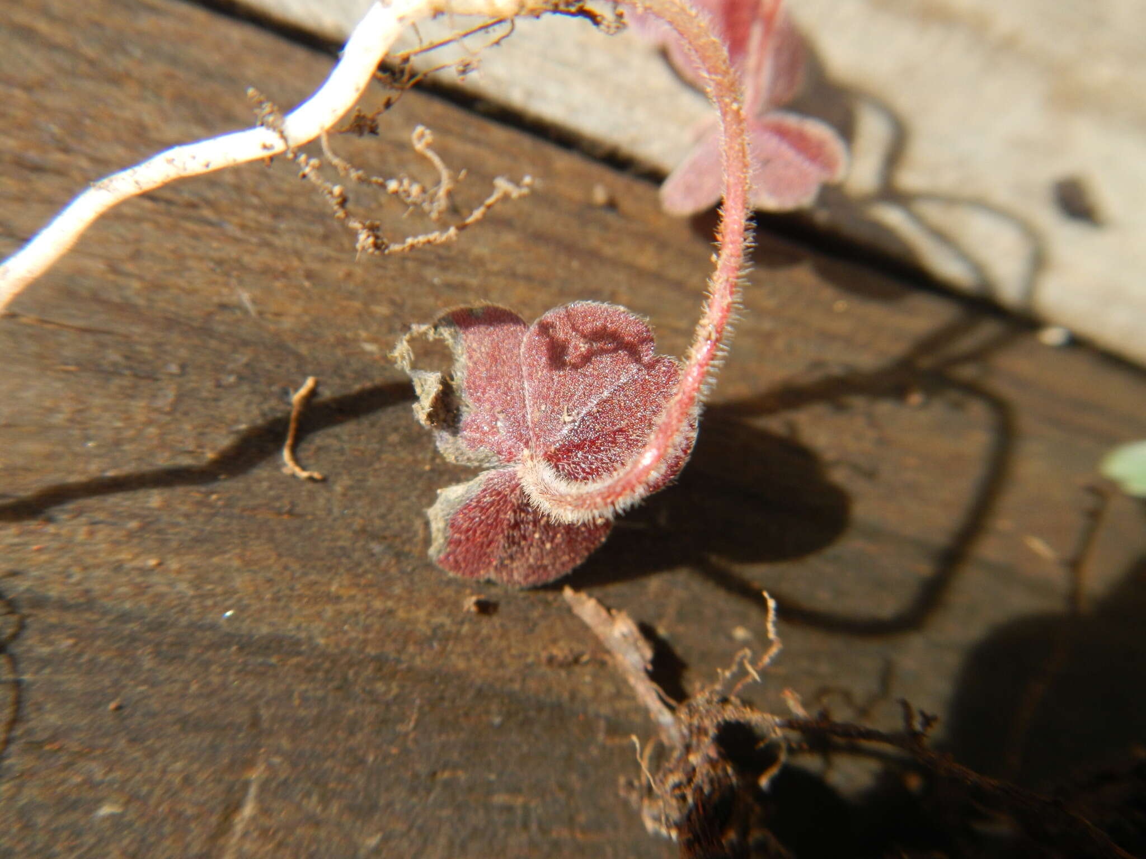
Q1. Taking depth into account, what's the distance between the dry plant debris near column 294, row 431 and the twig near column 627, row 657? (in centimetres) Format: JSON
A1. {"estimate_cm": 2.6}

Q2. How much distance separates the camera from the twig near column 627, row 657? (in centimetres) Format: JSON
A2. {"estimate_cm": 5.1}

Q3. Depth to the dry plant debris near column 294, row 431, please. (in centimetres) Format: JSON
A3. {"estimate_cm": 4.8}

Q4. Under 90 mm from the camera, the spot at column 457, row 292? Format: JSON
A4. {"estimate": true}

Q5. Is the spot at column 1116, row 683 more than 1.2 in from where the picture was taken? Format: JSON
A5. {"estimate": true}

